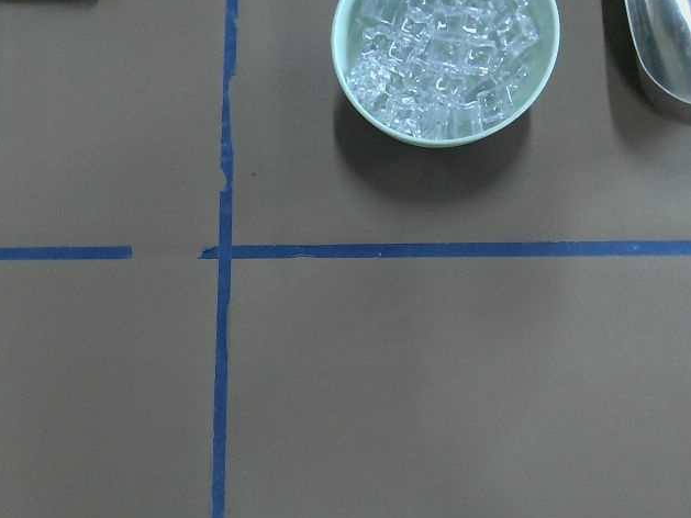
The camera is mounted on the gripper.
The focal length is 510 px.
Question: In the actual world, the point at (669, 55) is how far from the point at (662, 274)? Tell me briefly.
Answer: About 142 mm.

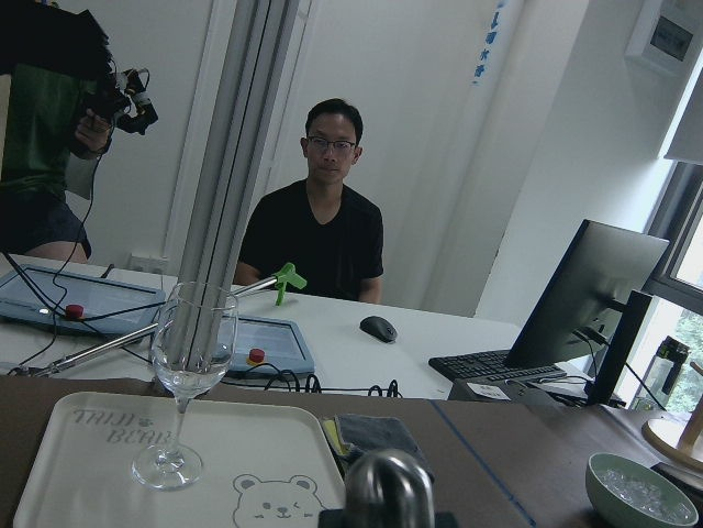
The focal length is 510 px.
Question: In the actual world, the point at (559, 145) is how far from the point at (481, 460)? Tell me briefly.
Answer: About 1977 mm.

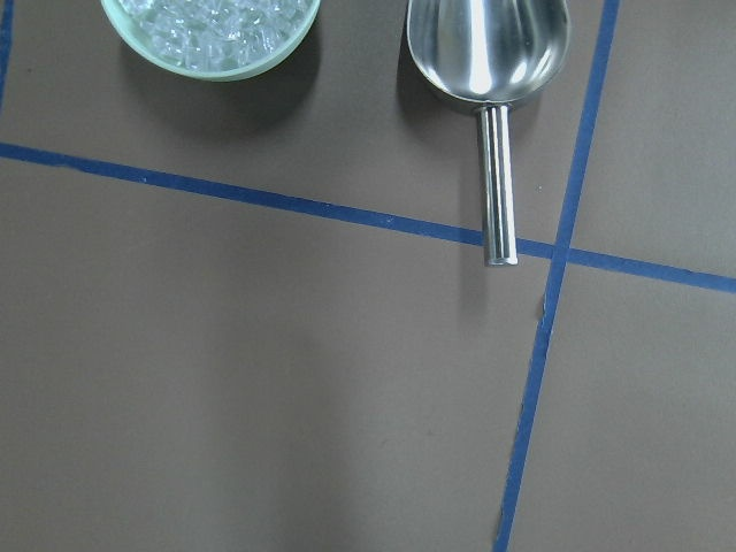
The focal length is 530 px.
Question: In the actual world, the point at (698, 372) is how far from the point at (437, 142)? Tell me briefly.
Answer: About 238 mm.

